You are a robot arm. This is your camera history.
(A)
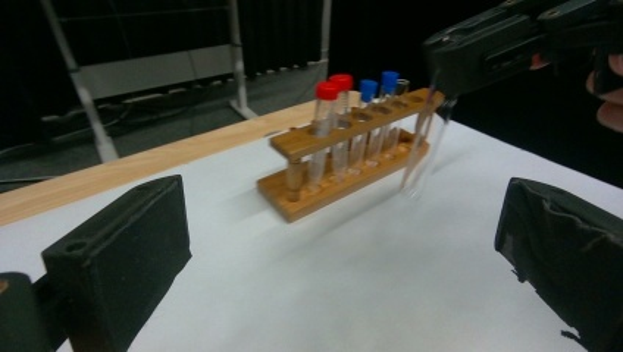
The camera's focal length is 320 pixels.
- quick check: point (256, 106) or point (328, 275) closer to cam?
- Point (328, 275) is closer to the camera.
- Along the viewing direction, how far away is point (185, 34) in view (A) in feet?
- About 5.9 feet.
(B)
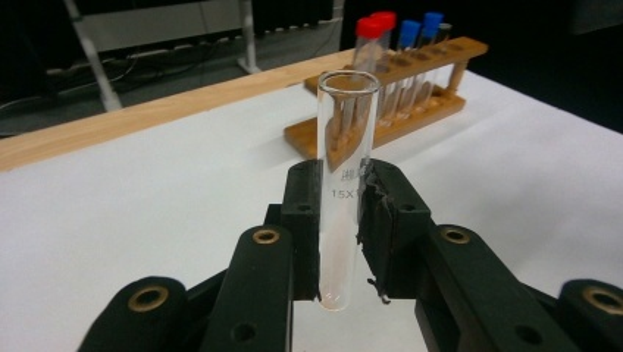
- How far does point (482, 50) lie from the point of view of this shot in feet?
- Its depth is about 1.2 feet.
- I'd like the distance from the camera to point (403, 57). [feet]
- I'd estimate 1.1 feet.
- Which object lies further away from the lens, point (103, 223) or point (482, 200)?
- I think point (482, 200).
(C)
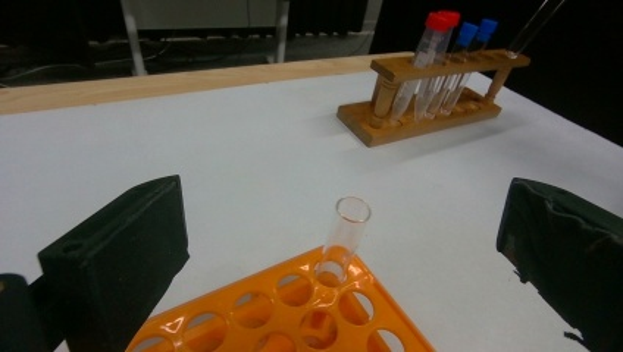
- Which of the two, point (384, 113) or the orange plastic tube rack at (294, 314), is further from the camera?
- Point (384, 113) is farther.
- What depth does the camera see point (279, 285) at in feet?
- Looks like 0.6 feet.
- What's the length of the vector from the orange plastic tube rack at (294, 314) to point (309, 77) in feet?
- It's about 1.4 feet.
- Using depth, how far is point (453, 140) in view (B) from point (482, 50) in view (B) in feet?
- Roughly 0.4 feet.
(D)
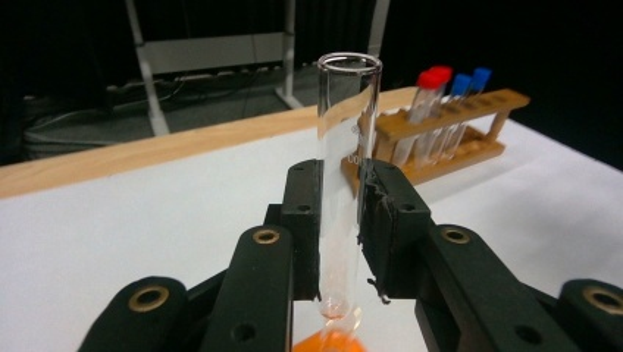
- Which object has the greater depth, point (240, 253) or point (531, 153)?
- Point (531, 153) is farther.
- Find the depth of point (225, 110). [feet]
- Estimated at 6.0 feet.
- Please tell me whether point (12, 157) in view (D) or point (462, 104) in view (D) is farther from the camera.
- It's point (12, 157) in view (D).
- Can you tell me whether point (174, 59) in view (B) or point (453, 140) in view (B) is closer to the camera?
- Point (453, 140) in view (B) is in front.
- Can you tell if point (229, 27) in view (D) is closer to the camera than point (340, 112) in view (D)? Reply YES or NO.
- NO
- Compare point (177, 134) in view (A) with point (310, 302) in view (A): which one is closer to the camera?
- Point (310, 302) in view (A) is in front.
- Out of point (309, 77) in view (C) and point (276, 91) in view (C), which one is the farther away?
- Point (309, 77) in view (C) is farther.
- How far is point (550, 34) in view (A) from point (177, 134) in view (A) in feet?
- 5.9 feet
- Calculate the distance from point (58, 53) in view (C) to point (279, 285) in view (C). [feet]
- Just about 5.9 feet.
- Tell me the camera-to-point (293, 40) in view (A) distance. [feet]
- Somewhere near 8.1 feet.
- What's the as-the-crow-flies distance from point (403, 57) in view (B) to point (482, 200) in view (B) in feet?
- About 0.5 feet.
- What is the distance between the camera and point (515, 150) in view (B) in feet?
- That's 1.2 feet.
